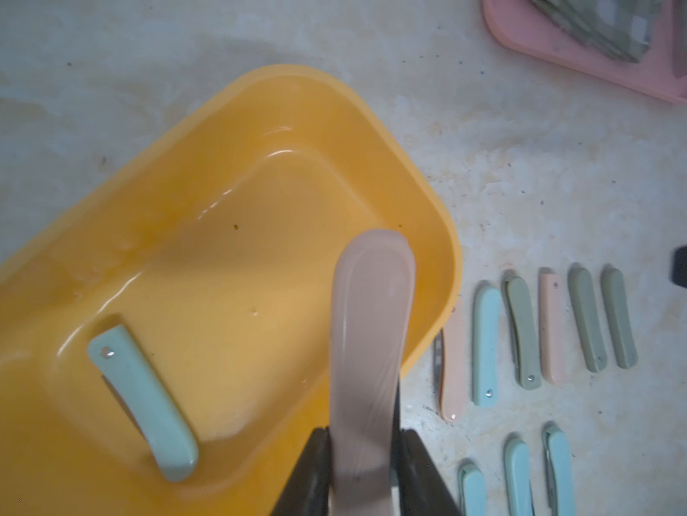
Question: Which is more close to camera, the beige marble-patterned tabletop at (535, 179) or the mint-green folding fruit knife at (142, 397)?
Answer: the mint-green folding fruit knife

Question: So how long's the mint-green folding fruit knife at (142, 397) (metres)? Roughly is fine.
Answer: 0.10 m

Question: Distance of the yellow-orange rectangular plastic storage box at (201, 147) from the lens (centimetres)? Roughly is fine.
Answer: 15 cm

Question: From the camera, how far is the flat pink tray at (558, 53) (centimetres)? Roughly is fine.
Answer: 28 cm

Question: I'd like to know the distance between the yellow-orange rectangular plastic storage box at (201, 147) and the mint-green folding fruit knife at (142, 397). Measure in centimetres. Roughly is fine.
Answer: 14 cm

